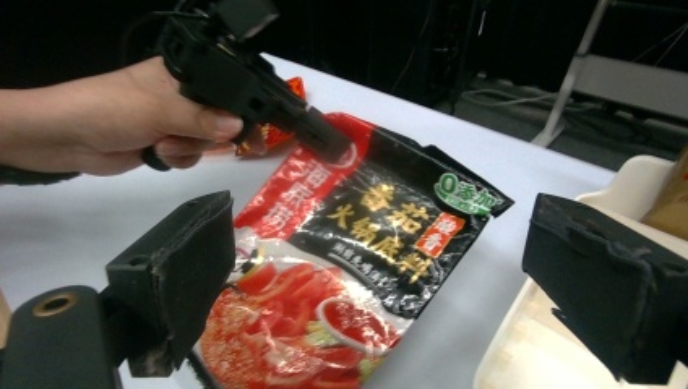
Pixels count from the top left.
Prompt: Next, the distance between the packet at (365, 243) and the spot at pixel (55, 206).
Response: 32.3 cm

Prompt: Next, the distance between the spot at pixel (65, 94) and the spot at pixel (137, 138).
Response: 4.8 cm

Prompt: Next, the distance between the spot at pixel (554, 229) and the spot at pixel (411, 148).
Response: 16.4 cm

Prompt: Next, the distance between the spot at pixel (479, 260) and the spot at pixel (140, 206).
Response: 32.7 cm

